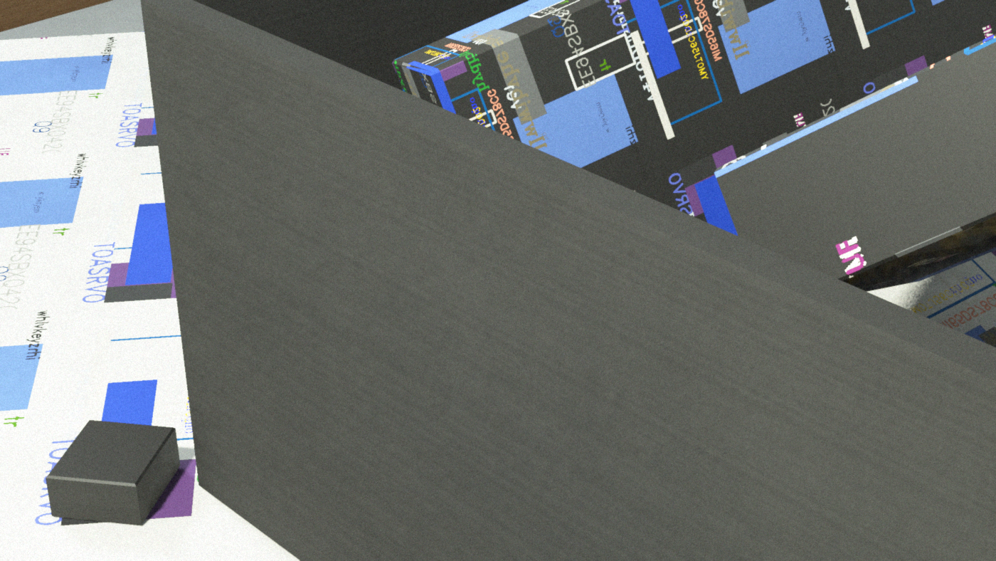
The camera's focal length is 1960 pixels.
The distance between the camera and the spot at pixel [564, 36] comes out to 0.51 m.
The estimated depth of the block at [113, 472] from the camera is 0.64 m.
The segment joining the block at [113, 472] and the spot at pixel [553, 502] has a length of 0.20 m.
The photo places the spot at pixel [168, 401] at a depth of 0.71 m.
